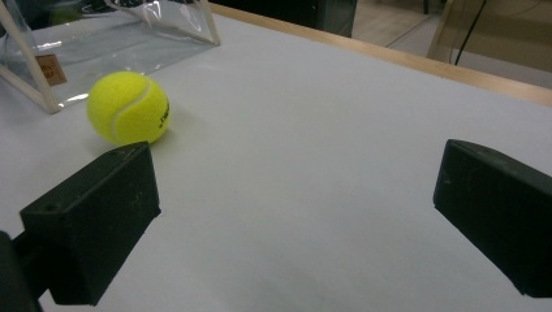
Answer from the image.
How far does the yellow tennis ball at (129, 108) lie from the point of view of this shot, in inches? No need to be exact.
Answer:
Approximately 9 inches.
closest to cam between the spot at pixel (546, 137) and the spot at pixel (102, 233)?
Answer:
The spot at pixel (102, 233), it seems.
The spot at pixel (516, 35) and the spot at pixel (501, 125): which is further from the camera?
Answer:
The spot at pixel (516, 35) is further away.
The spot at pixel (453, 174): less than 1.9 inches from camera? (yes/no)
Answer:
No.
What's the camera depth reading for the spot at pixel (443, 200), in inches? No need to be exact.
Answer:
Approximately 3 inches.
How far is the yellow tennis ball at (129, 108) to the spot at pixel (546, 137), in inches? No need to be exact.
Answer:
Somewhere around 15 inches.
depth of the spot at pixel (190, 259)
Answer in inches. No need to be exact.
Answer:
I'd estimate 7 inches.
